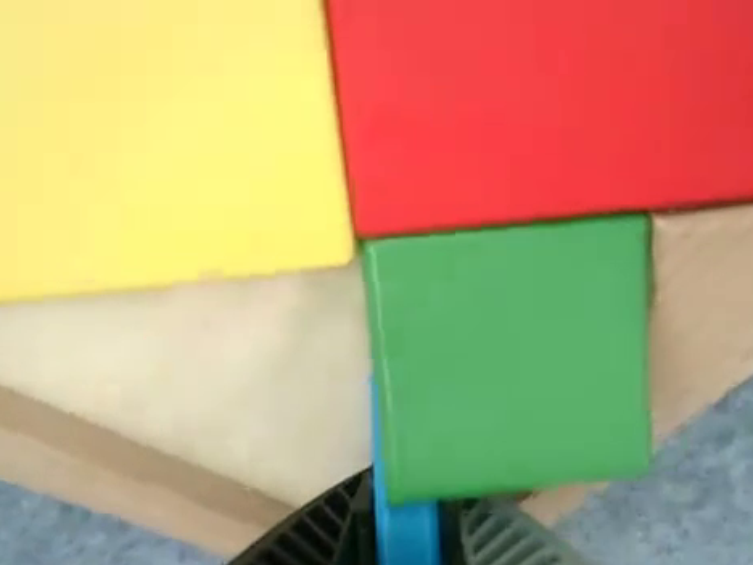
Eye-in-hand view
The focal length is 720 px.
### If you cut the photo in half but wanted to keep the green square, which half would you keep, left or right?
right

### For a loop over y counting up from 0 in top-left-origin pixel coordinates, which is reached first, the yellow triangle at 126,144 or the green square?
the yellow triangle

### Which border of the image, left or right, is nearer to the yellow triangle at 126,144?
left

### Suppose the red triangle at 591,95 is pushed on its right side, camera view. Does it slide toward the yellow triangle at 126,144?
yes

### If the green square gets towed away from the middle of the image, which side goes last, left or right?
left

